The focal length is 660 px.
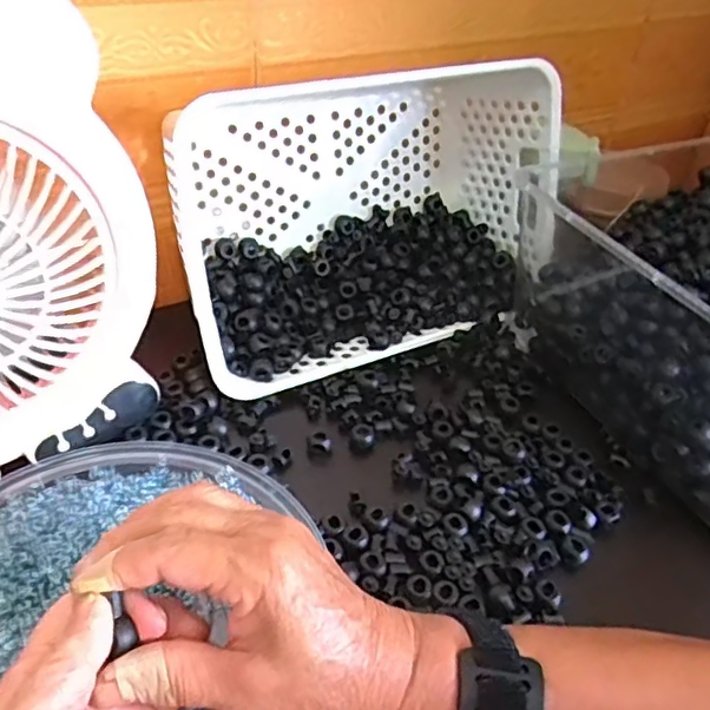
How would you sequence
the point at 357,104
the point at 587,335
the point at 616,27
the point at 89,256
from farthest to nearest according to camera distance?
the point at 616,27
the point at 357,104
the point at 587,335
the point at 89,256

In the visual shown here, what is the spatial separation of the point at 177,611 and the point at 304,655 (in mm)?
59

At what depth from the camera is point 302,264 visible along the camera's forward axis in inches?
22.71

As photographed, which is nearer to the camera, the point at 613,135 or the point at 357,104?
the point at 357,104

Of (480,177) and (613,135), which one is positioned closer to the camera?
(480,177)

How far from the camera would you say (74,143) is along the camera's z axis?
0.369 metres

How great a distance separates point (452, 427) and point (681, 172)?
42.0cm

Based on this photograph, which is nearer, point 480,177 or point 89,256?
point 89,256

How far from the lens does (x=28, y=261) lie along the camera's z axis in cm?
36.6

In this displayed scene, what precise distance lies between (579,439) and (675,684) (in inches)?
8.53

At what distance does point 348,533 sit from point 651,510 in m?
0.206

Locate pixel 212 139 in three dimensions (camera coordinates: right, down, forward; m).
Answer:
(-0.110, -0.167, 0.514)

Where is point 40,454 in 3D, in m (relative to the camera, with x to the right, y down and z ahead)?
(-0.200, 0.063, 0.422)

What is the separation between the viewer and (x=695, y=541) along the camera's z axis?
16.96 inches

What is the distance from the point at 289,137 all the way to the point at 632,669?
17.44 inches

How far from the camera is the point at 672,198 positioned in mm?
588

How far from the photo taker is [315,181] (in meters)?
0.569

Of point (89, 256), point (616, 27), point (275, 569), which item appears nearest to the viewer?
point (275, 569)

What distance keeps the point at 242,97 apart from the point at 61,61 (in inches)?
7.07

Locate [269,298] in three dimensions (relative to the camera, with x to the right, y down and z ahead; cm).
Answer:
(-7.0, -4.6, 54.2)

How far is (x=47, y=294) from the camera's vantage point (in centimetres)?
38.3

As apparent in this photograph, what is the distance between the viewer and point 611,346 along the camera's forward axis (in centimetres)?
48.8

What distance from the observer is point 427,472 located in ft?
1.477
